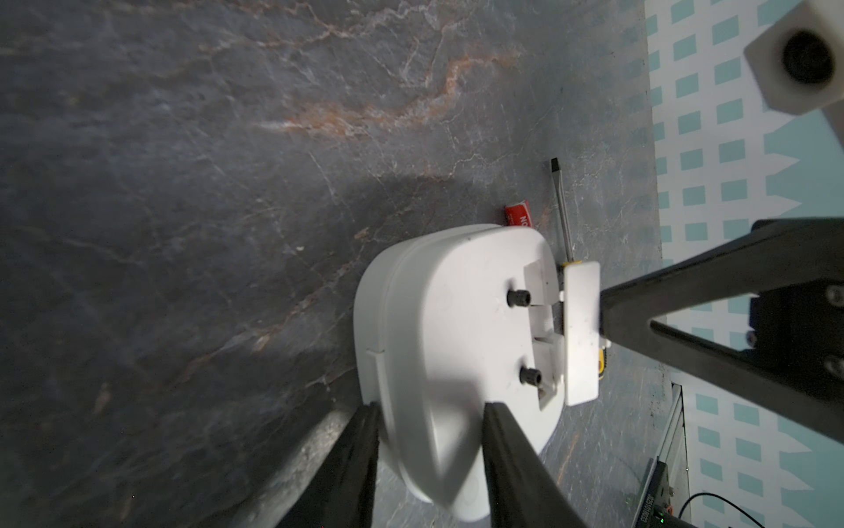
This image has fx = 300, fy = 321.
Does the red battery @ (517,211) lie closer than 200 mm to the tips of the claw?
Options: Yes | No
Answer: Yes
